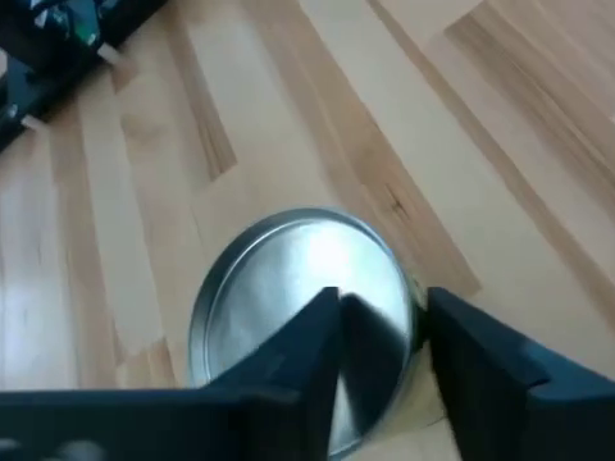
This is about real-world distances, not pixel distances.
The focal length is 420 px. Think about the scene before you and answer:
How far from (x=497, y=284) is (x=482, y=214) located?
0.03 metres

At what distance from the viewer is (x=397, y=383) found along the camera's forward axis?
90 millimetres

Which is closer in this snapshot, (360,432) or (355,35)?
(360,432)

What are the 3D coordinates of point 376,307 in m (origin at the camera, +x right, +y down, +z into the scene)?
(0.017, 0.019, 0.100)

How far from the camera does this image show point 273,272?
0.12 meters

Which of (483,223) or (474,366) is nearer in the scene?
(474,366)

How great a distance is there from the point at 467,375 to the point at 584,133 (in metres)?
0.15

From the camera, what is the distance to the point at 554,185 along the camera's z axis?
175 millimetres

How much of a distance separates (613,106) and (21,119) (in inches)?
18.55

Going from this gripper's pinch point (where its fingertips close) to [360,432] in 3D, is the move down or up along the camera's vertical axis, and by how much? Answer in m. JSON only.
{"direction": "down", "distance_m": 0.026}

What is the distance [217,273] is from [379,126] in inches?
5.60

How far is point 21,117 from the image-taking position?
41.1 cm

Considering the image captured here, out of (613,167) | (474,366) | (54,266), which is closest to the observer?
(474,366)

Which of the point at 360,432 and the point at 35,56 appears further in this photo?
the point at 35,56

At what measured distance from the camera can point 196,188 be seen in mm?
290

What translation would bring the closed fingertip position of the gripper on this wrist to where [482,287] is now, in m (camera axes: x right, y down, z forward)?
(0.058, 0.005, 0.070)

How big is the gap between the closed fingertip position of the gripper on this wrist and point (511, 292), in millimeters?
93

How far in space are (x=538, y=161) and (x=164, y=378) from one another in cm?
23.6

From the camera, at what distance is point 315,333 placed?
0.08 metres

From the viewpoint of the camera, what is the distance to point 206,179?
0.943 ft

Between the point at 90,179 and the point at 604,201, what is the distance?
0.36 meters

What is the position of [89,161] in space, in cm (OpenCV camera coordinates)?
(-18.3, -5.8, 36.7)

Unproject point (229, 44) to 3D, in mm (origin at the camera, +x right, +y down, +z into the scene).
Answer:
(-58, -141, 321)

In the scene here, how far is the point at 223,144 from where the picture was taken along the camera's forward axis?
290 millimetres

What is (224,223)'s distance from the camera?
267mm

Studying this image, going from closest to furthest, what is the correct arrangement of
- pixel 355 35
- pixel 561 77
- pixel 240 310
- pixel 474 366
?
pixel 474 366, pixel 240 310, pixel 561 77, pixel 355 35

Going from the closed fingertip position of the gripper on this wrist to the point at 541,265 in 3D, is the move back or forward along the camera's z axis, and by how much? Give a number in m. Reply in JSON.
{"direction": "forward", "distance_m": 0.061}
